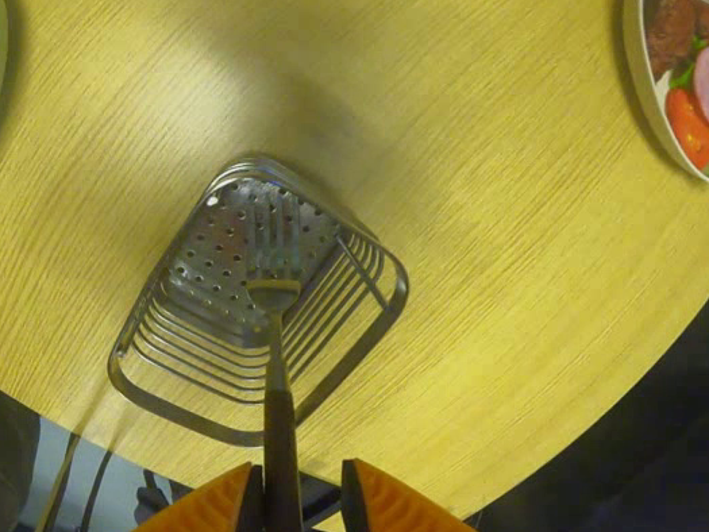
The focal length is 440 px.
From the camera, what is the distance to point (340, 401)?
292mm

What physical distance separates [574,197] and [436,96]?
4.57 inches

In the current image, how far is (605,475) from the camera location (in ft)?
1.509

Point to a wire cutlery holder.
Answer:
(185,357)

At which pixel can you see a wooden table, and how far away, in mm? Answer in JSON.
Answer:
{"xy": [407, 64], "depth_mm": 213}

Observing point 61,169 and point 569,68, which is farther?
point 569,68

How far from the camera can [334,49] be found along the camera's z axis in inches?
8.03

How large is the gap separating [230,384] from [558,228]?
0.798ft

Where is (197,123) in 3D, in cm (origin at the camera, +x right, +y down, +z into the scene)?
(-7.8, -8.5, 20.7)

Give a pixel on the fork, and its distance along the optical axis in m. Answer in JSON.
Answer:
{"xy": [281, 428], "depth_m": 0.145}

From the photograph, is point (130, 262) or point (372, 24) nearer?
point (372, 24)

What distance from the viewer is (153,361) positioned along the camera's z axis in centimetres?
25.5

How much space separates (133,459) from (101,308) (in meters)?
0.153

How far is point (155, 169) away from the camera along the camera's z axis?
21.1 cm

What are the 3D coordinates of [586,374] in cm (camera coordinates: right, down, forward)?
(19.5, 9.8, 32.2)

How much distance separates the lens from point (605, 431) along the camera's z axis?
441mm

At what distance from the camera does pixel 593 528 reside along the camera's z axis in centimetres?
46.1

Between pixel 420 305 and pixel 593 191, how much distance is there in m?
0.146

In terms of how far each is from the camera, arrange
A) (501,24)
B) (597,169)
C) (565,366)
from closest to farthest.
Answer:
1. (501,24)
2. (597,169)
3. (565,366)

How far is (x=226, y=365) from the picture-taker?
264mm
